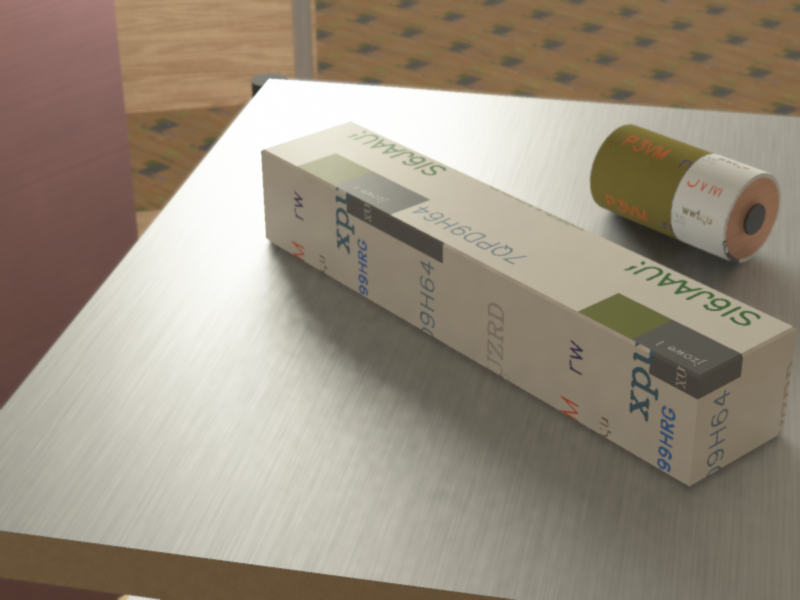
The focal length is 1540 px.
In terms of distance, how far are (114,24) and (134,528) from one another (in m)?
0.863

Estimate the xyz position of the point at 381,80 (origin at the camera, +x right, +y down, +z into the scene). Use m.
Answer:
(-0.049, -0.583, 4.105)

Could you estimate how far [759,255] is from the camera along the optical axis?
54.7 centimetres

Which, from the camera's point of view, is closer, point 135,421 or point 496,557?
point 496,557

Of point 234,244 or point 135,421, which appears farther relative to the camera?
point 234,244

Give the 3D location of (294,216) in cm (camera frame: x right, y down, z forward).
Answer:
(-3.7, -2.9, 54.1)

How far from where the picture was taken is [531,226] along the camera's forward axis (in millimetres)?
488

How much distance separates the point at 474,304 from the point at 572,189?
0.137m

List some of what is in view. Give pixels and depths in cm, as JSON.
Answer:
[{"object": "battery", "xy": [686, 192], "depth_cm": 53.6}]

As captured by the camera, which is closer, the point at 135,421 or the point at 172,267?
the point at 135,421

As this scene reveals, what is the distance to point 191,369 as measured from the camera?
0.484 m

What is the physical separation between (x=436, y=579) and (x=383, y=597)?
0.048 feet

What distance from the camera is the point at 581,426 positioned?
1.489 ft

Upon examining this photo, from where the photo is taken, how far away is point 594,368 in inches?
17.37

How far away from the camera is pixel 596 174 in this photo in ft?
1.845

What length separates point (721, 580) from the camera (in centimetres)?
39.2

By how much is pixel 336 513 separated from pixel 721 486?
107mm

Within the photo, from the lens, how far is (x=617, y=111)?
666 mm
